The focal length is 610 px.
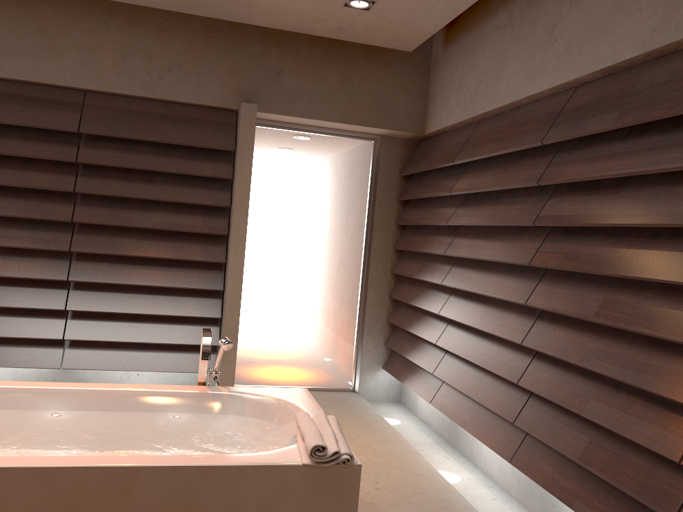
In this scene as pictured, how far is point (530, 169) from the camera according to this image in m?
3.00

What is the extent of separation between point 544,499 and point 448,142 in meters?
2.31

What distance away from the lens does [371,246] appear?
4724 mm

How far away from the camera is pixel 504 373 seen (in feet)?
9.89

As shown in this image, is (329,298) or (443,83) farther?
(329,298)

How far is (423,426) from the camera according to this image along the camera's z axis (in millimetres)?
4262

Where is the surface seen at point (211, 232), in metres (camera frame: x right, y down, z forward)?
(-0.87, -0.16, 4.10)

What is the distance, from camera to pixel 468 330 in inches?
141

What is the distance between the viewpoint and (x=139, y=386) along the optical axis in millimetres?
2542

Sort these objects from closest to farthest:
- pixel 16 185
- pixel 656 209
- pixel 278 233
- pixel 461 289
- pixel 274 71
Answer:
pixel 656 209
pixel 461 289
pixel 16 185
pixel 274 71
pixel 278 233

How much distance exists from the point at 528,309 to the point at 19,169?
10.4 ft

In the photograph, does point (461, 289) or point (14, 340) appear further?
point (14, 340)

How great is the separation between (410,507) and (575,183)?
5.39 ft

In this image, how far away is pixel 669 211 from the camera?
2.08 meters

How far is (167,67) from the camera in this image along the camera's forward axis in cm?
405

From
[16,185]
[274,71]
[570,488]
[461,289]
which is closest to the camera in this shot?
[570,488]

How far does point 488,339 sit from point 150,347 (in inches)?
88.0

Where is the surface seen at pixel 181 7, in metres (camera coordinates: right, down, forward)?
(-0.97, -1.51, 3.73)

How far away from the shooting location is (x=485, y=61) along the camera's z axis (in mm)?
3640

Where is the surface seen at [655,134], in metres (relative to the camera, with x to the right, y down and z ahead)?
(1.16, -0.45, 2.26)

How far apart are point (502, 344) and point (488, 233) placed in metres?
0.63

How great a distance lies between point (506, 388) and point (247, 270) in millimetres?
2176

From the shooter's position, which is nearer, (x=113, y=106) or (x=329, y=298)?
(x=113, y=106)
